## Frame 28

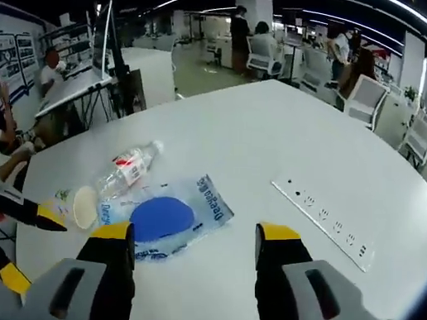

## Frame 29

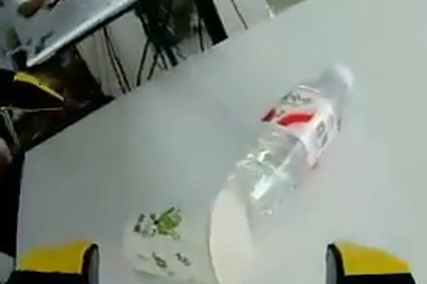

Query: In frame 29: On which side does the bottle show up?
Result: right
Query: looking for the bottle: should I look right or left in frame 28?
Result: left
